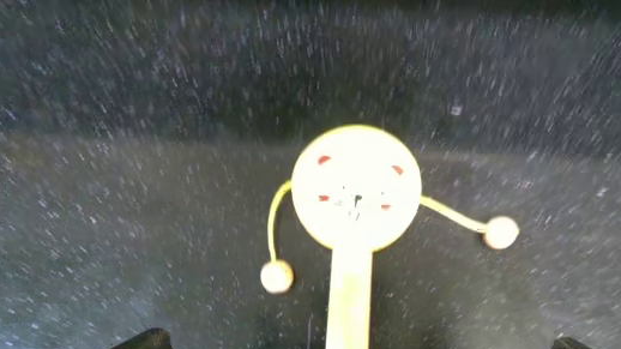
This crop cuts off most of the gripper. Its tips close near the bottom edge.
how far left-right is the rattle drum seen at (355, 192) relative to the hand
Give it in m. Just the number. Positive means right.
-0.003
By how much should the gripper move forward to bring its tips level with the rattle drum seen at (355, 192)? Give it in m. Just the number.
0.066
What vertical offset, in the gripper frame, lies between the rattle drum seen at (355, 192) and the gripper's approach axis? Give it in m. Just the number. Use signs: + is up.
0.011
